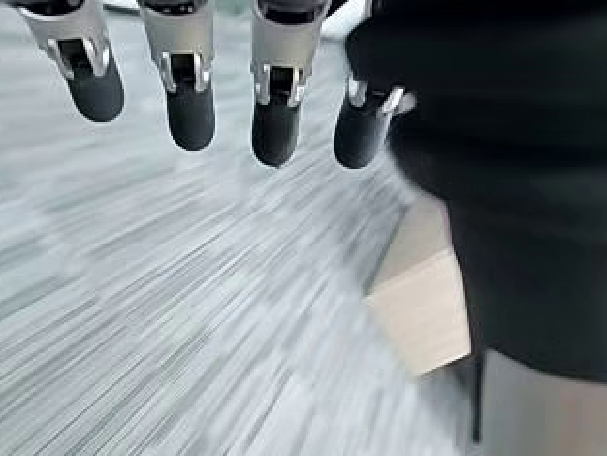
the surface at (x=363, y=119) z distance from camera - 17 cm
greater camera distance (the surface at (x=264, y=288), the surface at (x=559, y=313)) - the surface at (x=264, y=288)
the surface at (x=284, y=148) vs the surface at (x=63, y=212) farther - the surface at (x=63, y=212)
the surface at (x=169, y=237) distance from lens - 136 cm
